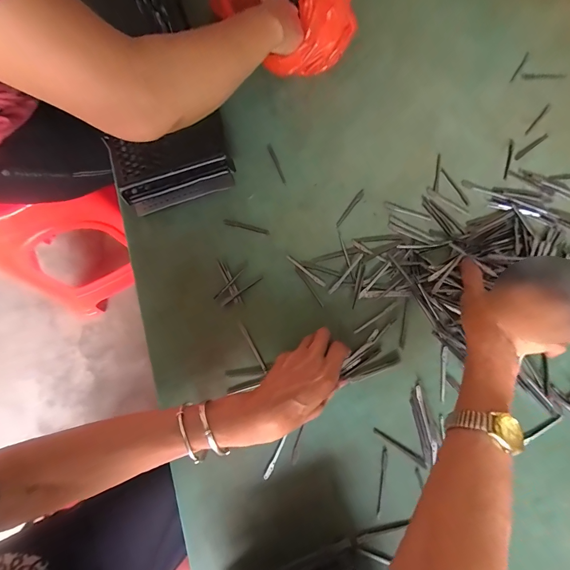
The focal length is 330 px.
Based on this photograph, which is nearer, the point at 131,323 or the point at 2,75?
the point at 2,75

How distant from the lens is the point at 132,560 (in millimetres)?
449

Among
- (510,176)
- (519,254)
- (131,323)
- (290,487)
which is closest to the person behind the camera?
(290,487)

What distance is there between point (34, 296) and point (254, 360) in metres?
1.117

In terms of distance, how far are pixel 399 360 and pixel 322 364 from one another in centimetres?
12.3

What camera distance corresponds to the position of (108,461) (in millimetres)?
308

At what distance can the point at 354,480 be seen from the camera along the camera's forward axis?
37.6 cm

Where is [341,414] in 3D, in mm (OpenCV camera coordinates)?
(68, 158, 400)

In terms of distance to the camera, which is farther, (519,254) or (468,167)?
(468,167)

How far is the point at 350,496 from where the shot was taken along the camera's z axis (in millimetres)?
371

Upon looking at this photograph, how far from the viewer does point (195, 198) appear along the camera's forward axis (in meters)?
0.471

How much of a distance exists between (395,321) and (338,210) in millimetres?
172

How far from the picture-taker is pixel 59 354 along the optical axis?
1.069m

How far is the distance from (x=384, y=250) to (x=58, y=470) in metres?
0.433

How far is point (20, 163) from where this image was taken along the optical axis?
1.779 feet

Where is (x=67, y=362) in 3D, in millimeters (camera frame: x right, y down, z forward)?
(-692, 246, 1048)

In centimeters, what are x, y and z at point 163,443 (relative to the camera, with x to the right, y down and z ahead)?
(-11.7, 15.2, 31.6)

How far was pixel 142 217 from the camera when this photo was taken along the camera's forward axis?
0.464 metres

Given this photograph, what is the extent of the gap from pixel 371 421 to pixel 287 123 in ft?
1.434

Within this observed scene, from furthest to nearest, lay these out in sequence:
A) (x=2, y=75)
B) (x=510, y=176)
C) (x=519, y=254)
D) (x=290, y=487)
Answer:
(x=510, y=176) > (x=519, y=254) > (x=290, y=487) > (x=2, y=75)

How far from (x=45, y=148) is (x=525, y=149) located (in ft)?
2.463

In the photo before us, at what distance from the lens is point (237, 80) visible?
398 mm
